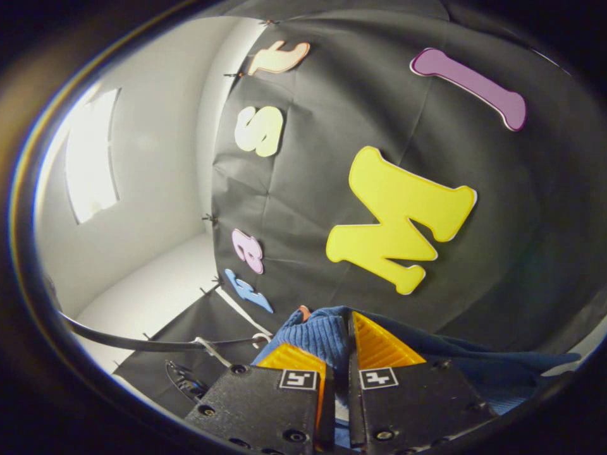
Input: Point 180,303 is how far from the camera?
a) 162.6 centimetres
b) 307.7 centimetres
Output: a
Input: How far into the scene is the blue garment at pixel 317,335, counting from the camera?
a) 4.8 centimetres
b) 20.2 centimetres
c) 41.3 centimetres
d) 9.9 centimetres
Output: d
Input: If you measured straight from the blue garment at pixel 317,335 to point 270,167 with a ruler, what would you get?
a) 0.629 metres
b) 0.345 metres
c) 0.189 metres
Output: a
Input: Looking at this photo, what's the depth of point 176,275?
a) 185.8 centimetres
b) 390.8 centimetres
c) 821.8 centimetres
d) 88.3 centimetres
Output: a
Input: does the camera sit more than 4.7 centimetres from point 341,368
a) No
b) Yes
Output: b
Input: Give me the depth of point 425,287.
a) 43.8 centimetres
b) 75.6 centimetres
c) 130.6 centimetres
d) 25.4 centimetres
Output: a
